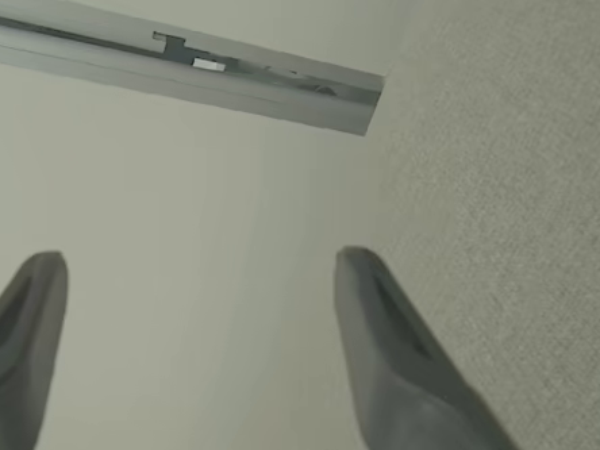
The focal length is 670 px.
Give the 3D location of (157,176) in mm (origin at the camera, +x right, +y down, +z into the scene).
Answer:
(-164, -55, 746)

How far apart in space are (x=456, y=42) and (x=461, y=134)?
0.05m

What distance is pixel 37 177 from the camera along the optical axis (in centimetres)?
71.6

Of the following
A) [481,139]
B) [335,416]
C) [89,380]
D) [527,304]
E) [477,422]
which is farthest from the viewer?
[89,380]

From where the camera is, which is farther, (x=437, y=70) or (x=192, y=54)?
(x=192, y=54)

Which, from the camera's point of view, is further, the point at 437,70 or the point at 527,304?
the point at 437,70

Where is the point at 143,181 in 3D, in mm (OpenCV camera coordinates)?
(-179, -49, 744)

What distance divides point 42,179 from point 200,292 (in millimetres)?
241

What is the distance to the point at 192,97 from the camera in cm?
71.8

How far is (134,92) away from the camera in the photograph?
2.288 ft

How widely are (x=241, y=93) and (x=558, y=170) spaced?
20.58 inches

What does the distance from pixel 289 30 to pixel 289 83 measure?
5.9 cm

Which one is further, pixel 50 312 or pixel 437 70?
pixel 437 70

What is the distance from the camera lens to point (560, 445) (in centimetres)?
22.3

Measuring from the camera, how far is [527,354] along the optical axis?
9.57 inches

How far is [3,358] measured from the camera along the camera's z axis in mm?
79

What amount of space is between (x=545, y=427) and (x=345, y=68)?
567 mm

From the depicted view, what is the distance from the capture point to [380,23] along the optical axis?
2.387ft

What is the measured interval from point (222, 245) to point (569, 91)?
1.944 feet

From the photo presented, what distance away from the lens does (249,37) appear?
27.65 inches

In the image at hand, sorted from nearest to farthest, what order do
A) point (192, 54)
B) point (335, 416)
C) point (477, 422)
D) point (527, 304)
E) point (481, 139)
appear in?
point (477, 422) < point (527, 304) < point (481, 139) < point (335, 416) < point (192, 54)

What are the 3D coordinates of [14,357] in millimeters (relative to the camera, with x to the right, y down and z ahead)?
(-36, 17, 80)

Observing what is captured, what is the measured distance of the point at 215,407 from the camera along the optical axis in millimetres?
919
